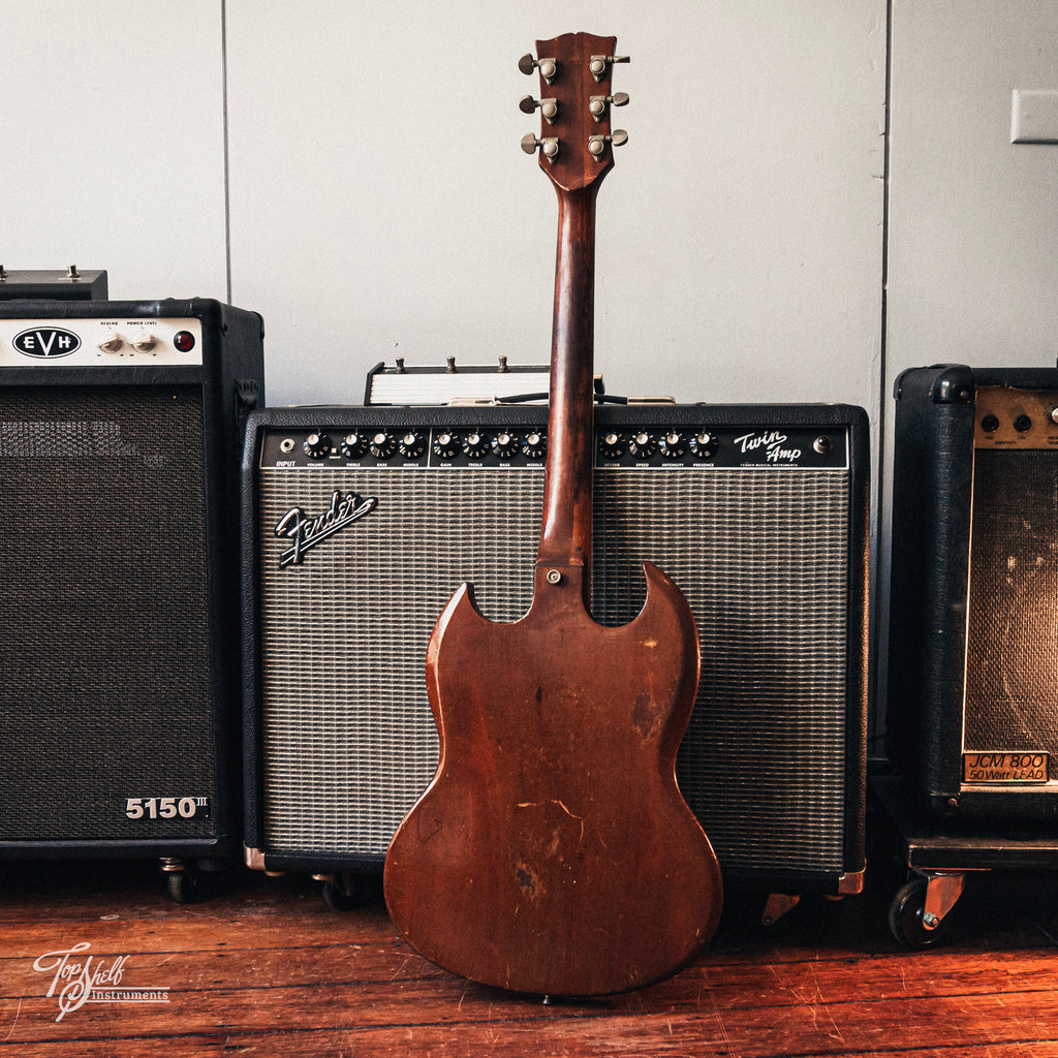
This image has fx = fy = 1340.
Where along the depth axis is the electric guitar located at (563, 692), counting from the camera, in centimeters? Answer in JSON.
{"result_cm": 137.5}
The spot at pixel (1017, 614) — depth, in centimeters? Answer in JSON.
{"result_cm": 147.2}
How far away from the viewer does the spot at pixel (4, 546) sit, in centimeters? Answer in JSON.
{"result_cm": 155.1}
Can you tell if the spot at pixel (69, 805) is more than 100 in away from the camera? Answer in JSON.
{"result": false}
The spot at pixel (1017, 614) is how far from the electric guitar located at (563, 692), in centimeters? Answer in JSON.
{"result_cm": 51.6}
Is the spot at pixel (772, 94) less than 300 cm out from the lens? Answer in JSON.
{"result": true}
